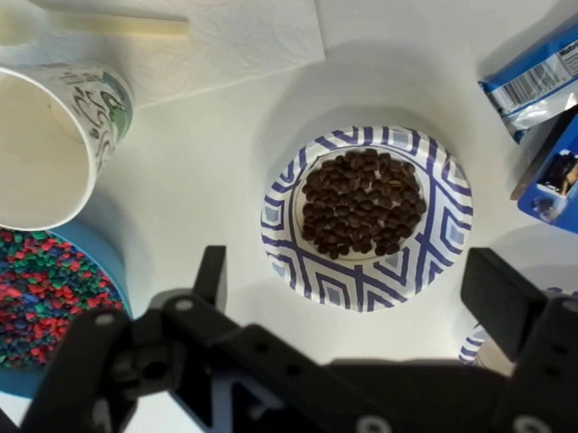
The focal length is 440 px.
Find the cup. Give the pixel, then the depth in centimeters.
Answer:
(8,151), 24.8 centimeters

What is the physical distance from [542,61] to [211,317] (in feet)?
0.905

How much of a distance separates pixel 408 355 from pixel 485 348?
0.067 m

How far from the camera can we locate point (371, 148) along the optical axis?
1.049ft

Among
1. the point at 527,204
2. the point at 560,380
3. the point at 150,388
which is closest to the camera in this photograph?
the point at 560,380

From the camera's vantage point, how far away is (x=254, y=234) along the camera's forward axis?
0.356m

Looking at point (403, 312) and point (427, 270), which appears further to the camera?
point (403, 312)

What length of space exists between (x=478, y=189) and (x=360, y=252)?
99 mm

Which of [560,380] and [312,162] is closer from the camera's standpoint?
[560,380]

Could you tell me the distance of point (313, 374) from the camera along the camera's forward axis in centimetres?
8.4

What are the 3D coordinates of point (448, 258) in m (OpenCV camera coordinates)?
(0.114, 0.030, 0.326)

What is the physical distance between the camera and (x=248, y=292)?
382mm

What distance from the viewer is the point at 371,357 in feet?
1.353

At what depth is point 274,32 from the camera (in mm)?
291

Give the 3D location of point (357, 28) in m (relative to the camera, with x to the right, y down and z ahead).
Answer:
(0.044, -0.122, 0.290)

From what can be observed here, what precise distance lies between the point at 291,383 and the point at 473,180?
0.290m

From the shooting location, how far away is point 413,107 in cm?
31.1

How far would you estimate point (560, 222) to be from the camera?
30.2 centimetres

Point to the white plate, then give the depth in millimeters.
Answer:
[452, 225], 326 millimeters
